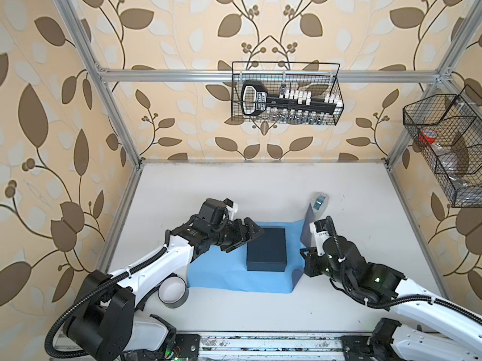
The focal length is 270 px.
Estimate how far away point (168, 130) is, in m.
1.131
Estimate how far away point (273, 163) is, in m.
1.253
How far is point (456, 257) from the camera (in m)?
0.872
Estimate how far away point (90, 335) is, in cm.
42.7
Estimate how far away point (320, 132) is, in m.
1.134
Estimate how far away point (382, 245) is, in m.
0.962
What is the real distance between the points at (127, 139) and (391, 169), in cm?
120.8
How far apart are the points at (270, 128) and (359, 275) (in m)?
0.717
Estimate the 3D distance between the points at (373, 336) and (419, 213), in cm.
60.4
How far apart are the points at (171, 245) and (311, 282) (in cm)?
51.0
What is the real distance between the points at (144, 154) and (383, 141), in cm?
108.4
